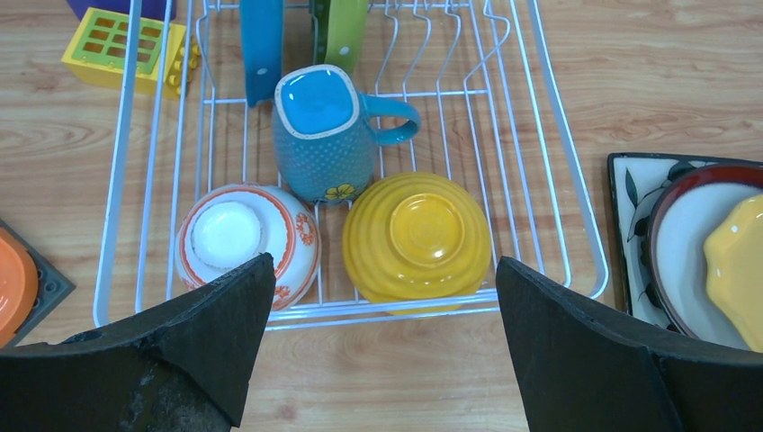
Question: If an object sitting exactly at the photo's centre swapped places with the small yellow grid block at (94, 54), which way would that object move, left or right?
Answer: Left.

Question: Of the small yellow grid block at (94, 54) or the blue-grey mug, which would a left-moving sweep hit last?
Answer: The small yellow grid block.

